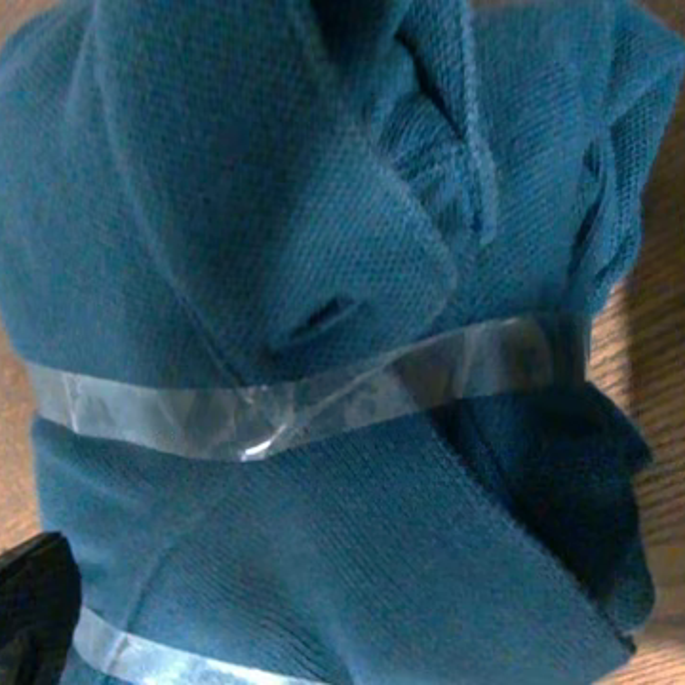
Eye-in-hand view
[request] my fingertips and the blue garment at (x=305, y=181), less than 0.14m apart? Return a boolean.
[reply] True
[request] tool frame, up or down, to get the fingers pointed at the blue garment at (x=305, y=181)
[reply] Up
